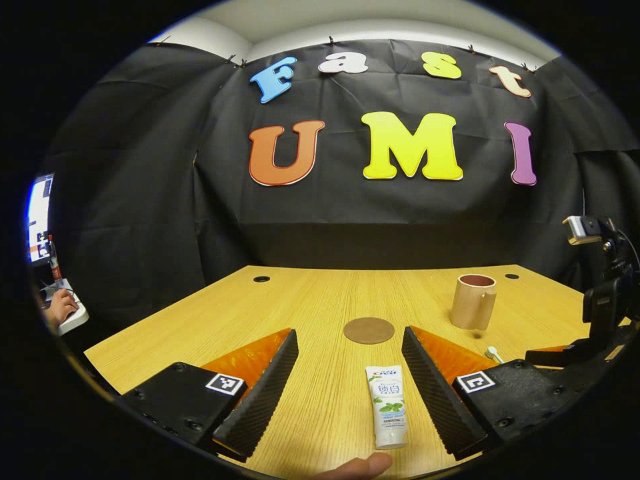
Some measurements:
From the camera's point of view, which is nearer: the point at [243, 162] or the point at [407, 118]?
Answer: The point at [407, 118].
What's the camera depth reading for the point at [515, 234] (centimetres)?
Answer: 54.3 cm.
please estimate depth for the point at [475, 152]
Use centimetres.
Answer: 54.9 cm.
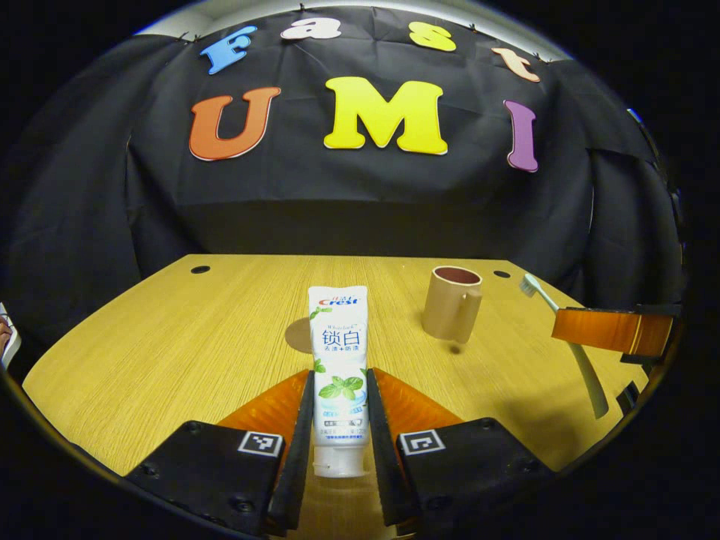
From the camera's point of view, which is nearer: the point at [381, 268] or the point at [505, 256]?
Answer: The point at [381, 268].
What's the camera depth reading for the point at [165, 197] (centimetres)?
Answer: 50.7 cm.
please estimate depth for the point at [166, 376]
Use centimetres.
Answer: 18.2 cm.
